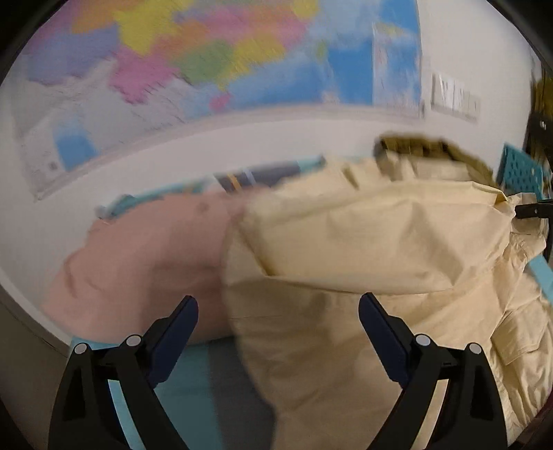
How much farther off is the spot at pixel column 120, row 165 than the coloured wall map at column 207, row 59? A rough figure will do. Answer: roughly 8 cm
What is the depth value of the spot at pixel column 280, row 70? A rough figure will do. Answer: roughly 27 cm
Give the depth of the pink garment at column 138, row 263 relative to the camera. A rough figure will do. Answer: roughly 23 cm
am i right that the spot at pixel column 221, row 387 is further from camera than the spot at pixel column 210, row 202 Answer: no
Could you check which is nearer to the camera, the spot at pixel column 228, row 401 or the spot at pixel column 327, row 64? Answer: the spot at pixel column 228, row 401
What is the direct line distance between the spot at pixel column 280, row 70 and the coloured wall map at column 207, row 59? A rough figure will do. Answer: roughly 12 cm
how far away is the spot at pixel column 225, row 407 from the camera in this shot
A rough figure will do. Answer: roughly 15 cm
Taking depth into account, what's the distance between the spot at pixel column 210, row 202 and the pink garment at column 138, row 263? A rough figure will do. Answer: roughly 14 cm
